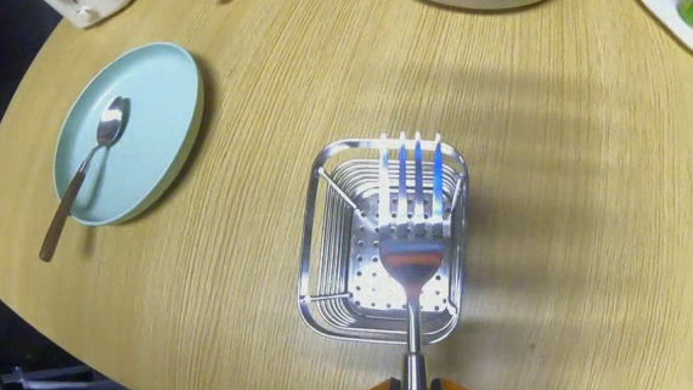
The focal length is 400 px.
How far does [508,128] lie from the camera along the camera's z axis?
0.276m

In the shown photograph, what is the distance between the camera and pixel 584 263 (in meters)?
0.235

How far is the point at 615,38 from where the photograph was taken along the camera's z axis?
0.908 feet

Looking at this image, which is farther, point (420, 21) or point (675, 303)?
point (420, 21)

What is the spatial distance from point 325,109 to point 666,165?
0.280 meters

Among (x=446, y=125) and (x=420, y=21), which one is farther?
(x=420, y=21)

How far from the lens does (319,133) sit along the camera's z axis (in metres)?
0.312

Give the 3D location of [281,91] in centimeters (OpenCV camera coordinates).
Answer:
(-5.9, -10.3, 33.5)

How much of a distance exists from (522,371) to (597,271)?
0.096 metres

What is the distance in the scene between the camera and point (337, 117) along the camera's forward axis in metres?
0.312

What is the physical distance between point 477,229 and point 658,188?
0.150 m

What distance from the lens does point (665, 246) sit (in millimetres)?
221

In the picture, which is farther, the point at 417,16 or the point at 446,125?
the point at 417,16

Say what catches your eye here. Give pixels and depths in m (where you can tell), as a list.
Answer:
- pale blue round plate [159, 111]: 0.356 m
- shiny steel fork [412, 227]
- square wire cutlery holder [325, 256]
- steel spoon [89, 165]: 0.367 m

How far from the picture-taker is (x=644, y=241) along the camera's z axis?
8.91 inches

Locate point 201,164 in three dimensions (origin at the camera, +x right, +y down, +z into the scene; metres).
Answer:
(-0.128, -0.032, 0.334)

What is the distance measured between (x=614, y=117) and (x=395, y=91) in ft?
0.584

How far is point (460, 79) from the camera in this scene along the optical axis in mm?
297
